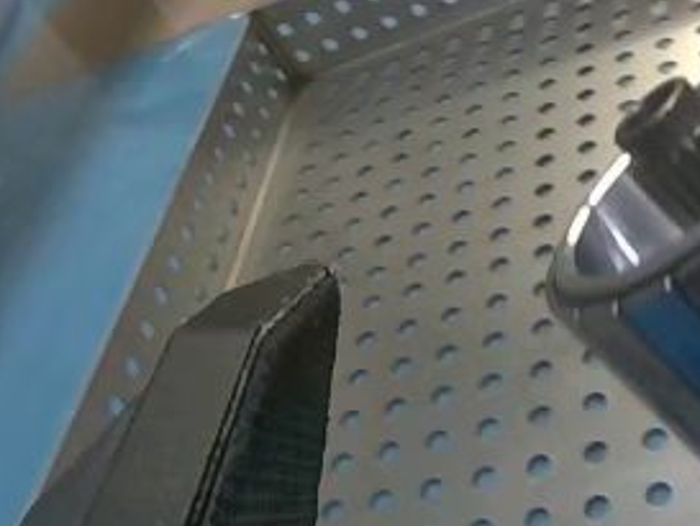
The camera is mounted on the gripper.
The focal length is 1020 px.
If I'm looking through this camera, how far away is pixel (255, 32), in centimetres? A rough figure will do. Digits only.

44

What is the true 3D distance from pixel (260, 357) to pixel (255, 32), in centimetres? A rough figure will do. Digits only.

38

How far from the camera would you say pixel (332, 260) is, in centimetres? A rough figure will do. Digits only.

35

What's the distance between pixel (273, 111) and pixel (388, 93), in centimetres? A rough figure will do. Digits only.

5

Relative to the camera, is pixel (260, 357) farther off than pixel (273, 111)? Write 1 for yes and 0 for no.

0

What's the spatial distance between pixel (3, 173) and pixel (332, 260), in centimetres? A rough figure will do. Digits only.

29

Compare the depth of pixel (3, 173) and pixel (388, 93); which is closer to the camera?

pixel (388, 93)

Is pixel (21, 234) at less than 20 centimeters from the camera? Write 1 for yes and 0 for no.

0

